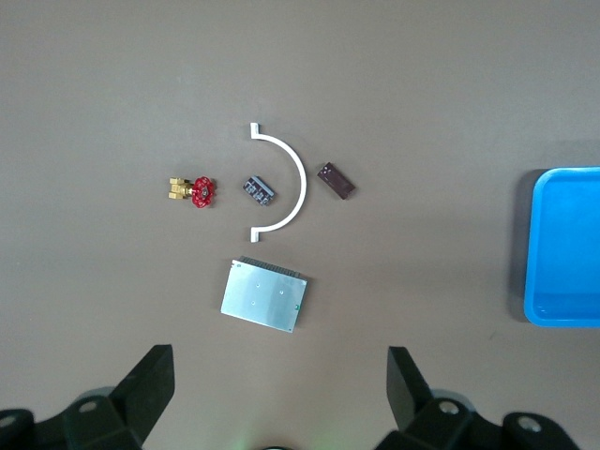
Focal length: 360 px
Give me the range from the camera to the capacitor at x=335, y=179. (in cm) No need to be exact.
60
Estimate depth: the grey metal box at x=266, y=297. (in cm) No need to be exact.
62
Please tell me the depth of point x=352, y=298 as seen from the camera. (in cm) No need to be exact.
65
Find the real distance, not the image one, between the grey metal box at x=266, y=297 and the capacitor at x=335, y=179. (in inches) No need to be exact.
9
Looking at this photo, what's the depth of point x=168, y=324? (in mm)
682
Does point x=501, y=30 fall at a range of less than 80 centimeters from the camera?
yes
